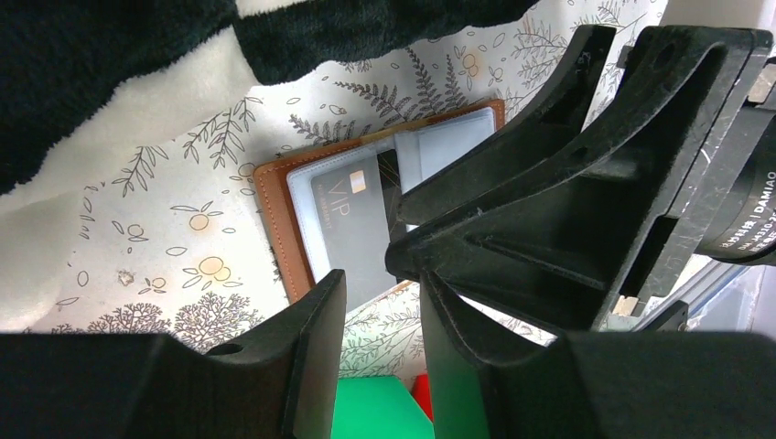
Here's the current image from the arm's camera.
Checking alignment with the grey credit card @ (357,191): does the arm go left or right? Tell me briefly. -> From what I can see, left.
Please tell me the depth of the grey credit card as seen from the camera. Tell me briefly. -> Somewhere near 0.210 m.
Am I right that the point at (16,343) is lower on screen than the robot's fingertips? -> Yes.
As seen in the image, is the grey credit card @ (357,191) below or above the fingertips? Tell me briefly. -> The grey credit card @ (357,191) appears above the fingertips in the image.
